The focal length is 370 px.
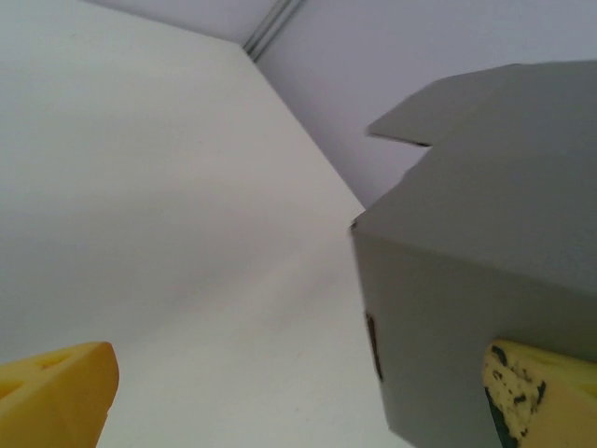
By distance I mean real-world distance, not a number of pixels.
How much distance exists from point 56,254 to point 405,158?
0.602 meters

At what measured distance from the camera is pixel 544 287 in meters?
0.077

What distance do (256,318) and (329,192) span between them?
33.2 centimetres

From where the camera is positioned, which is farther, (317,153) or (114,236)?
(317,153)

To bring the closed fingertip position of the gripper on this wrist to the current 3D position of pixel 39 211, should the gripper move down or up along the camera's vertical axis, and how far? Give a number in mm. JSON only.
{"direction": "up", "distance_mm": 44}

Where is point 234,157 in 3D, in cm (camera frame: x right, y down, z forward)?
(-8.2, -9.0, 49.4)

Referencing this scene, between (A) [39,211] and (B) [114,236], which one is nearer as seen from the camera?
(A) [39,211]

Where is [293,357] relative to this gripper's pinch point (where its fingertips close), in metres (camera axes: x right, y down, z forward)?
(-0.004, 0.096, 0.266)

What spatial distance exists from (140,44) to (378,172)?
0.468m

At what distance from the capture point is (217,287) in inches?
13.54

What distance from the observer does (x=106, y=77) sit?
406 millimetres

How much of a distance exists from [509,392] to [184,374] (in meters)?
0.243

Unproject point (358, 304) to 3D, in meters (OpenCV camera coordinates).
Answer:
(0.086, 0.109, 0.494)

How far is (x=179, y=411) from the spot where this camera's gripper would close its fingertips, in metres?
0.206

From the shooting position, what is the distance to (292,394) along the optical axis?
1.086 feet

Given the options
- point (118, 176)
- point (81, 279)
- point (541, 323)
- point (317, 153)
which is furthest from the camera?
point (317, 153)

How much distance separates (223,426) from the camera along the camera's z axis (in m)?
0.270

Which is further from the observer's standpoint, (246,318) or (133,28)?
(133,28)

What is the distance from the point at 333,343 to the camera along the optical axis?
1.351ft

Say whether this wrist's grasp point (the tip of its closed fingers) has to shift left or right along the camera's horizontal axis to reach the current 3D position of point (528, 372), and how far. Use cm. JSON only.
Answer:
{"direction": "right", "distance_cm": 4.7}

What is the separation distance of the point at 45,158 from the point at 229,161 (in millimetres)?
220

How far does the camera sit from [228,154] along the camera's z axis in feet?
1.594

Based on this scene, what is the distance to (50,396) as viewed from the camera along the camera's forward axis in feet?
0.232

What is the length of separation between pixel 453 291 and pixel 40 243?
10.74 inches

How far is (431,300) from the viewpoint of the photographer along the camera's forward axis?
10.3 cm

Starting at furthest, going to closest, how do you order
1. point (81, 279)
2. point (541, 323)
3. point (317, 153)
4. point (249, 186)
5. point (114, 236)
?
point (317, 153) > point (249, 186) > point (114, 236) > point (81, 279) > point (541, 323)

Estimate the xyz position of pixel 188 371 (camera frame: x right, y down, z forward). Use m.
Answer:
(-0.081, 0.112, 0.276)
